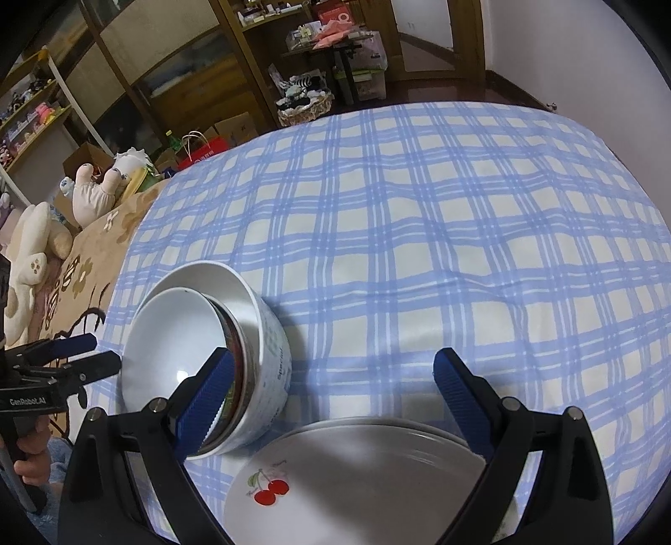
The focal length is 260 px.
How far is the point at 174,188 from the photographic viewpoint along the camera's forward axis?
0.410m

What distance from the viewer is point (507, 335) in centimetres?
14.1

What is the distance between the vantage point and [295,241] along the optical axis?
23.9 centimetres

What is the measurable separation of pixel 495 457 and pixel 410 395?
111mm

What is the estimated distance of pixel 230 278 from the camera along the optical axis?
0.559ft

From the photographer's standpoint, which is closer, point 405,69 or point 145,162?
point 145,162

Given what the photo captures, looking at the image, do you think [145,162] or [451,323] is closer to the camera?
[451,323]

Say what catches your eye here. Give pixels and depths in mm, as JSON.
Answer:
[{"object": "top plate", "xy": [356, 483], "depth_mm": 123}, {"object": "big white bowl", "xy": [268, 336], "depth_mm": 146}, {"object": "woven basket", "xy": [301, 107], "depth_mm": 1010}, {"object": "smaller white bowl", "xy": [167, 336], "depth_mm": 169}]

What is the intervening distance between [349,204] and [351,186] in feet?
0.091

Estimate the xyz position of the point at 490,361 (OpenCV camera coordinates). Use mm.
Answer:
(100, 54, 139)

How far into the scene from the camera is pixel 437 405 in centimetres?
14.1

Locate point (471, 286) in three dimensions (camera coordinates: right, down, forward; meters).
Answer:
(0.097, 0.006, 0.165)

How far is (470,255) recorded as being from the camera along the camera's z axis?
7.21 inches

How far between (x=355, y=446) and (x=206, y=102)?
159.8cm

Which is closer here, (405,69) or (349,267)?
(349,267)

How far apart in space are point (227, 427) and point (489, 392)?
131 mm

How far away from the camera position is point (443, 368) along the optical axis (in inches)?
3.80

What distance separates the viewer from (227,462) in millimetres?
156
